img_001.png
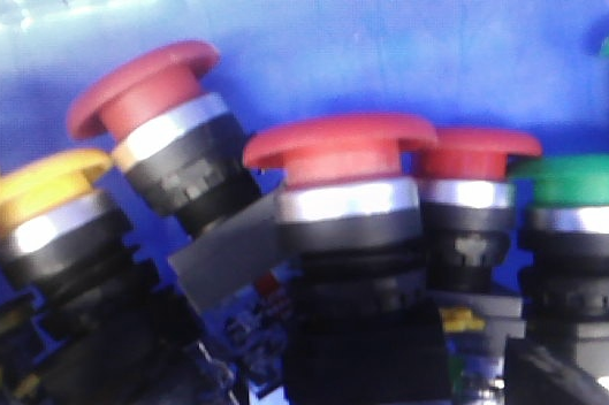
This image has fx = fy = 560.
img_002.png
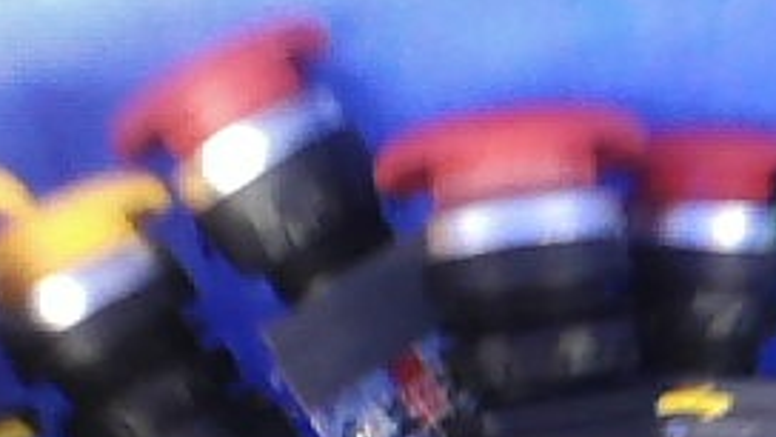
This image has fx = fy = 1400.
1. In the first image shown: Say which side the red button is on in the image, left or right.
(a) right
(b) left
b
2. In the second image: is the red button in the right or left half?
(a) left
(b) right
b
